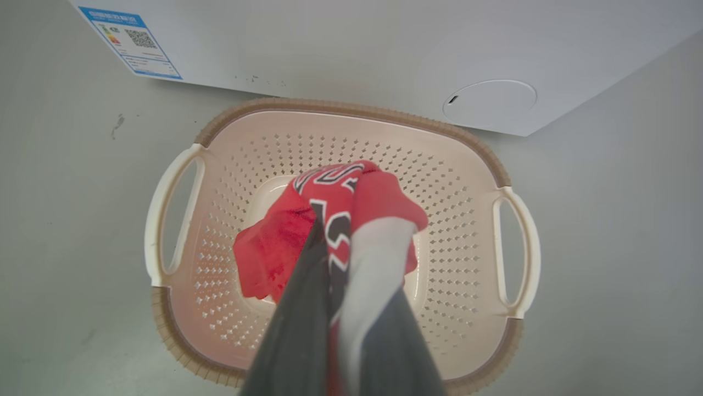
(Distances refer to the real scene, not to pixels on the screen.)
point <564, 366> to point <635, 42> straight line: 411 mm
distance from camera to point <355, 117>: 269 mm
point <472, 218>/point <153, 137> closer to camera: Point <472, 218>
point <502, 182> camera depth: 260 mm
